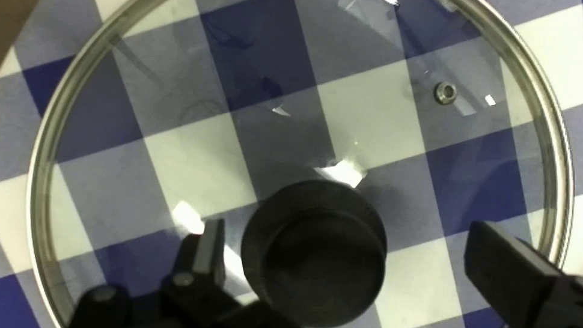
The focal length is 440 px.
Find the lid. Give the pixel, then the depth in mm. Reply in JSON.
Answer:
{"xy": [289, 143], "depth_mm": 198}

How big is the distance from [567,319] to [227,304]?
0.075m

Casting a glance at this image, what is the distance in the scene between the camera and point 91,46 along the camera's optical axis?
17.9 centimetres

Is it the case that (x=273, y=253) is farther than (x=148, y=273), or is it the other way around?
(x=148, y=273)

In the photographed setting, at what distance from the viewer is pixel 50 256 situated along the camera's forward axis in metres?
0.198

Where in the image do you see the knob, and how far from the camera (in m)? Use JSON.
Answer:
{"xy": [317, 256], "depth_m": 0.149}

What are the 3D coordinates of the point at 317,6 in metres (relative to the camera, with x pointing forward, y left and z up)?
(0.190, -0.011, 0.066)

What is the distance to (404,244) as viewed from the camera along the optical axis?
0.690 feet

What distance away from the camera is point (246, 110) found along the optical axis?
0.194 m

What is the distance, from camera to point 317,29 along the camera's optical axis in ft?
0.626

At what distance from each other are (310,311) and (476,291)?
0.349 ft

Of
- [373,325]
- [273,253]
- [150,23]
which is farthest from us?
[373,325]

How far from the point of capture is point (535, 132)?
0.676ft

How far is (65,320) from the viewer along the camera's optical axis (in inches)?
7.86

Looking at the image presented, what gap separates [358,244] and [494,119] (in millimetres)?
99

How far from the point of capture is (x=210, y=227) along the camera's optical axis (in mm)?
143

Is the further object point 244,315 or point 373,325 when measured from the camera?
point 373,325

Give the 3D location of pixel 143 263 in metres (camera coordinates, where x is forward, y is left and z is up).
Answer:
(0.203, 0.070, -0.047)

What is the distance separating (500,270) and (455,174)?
0.235ft
